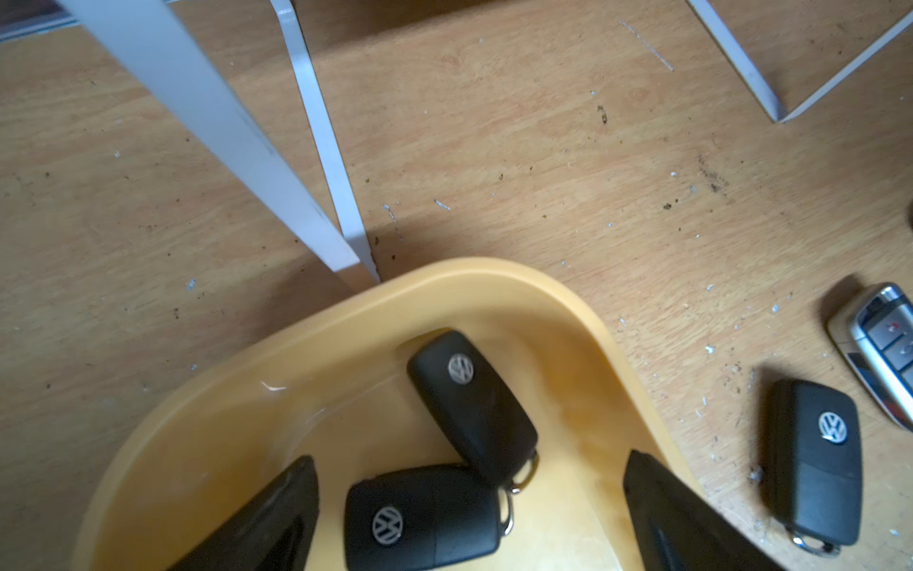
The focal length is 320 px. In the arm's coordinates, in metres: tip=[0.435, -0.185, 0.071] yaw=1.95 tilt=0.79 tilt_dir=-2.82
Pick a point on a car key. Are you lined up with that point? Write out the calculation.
Car key: pixel (420, 518)
Going straight down, the gripper lands at: (463, 453)
Gap right in the picture ≈ -0.017 m
Gap up in the picture ≈ -0.023 m
Picture right, in the arm's axes = (cos(yaw), sin(yaw)) = (cos(1.95), sin(1.95)) = (-0.370, 0.929)
Picture up, in the arm's axes = (-sin(yaw), cos(yaw)) = (-0.929, -0.370)
Move = gap right · picture right + gap up · picture up = -0.017 · (-0.370, 0.929) + (-0.023) · (-0.929, -0.370) = (0.028, -0.007) m
Target = tip + move = (0.435, -0.185) + (0.028, -0.007) = (0.463, -0.192) m
Distance to move = √(0.028² + (-0.007)²) = 0.029 m
Lined up (within 0.02 m)? 0.029 ≥ 0.02, so no
